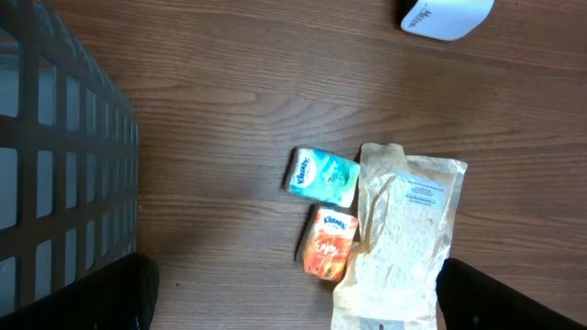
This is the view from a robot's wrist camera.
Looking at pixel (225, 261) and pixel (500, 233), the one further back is pixel (500, 233).
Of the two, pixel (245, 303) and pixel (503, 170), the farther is pixel (503, 170).
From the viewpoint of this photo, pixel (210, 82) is 33.1 centimeters away.
